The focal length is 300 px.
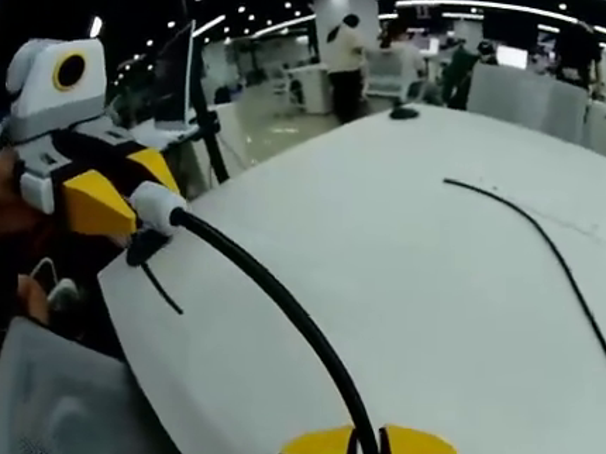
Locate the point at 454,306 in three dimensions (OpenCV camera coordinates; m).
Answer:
(0.160, 0.081, 0.278)

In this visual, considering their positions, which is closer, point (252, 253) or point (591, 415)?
point (591, 415)

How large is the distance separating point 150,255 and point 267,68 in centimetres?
572.6

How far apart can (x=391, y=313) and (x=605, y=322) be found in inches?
10.73

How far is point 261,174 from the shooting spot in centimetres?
66.9

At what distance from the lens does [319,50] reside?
5.186m

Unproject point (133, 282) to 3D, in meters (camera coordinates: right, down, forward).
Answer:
(-0.289, 0.077, 0.437)

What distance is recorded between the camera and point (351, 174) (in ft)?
1.925

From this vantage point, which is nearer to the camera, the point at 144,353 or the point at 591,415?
the point at 591,415

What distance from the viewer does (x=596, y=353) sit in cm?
17.5

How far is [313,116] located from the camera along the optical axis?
4.298 m

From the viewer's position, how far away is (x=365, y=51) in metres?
2.822

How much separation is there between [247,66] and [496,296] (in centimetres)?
597.4

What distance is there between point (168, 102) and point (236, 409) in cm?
69.1

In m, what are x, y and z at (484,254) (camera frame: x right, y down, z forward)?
(0.233, 0.029, 0.334)

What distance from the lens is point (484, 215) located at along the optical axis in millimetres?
405

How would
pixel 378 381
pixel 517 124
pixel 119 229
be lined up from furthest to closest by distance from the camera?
pixel 517 124 → pixel 378 381 → pixel 119 229

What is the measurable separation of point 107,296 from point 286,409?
1.258ft

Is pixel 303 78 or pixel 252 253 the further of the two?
pixel 303 78

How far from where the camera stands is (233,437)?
210mm

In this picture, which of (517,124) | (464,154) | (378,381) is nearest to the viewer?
(378,381)

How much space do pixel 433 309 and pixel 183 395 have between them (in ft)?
0.917

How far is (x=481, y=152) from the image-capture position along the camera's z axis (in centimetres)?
61.1
